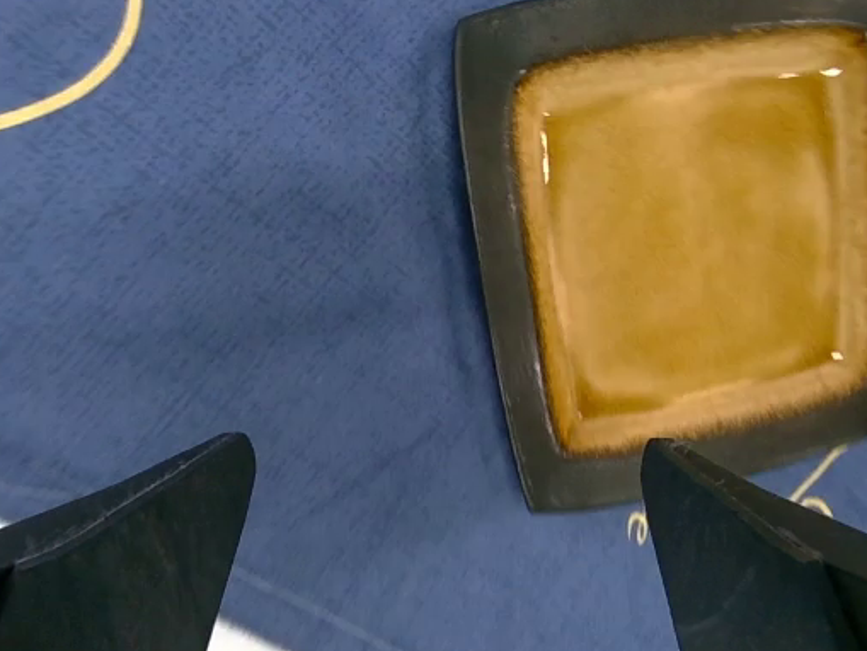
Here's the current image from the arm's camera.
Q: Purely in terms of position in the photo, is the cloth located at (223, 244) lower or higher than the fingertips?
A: In the photo, the cloth located at (223, 244) appears higher than the fingertips.
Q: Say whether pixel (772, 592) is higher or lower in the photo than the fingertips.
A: Pixel (772, 592) is lower in the photo.
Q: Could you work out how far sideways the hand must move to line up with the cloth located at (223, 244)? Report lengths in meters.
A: Maybe 0.077 m to the left.
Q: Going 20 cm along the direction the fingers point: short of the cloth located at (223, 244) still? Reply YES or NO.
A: NO
